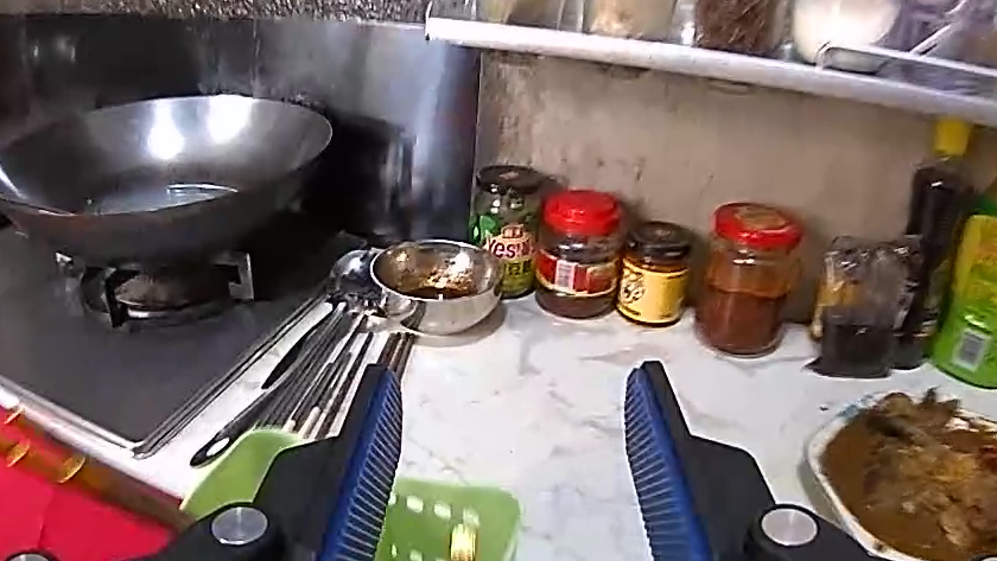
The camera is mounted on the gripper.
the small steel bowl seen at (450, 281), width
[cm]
11.0 cm

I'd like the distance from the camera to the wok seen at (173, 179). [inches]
30.1 in

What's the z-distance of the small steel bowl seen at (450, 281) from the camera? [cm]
70.3 cm

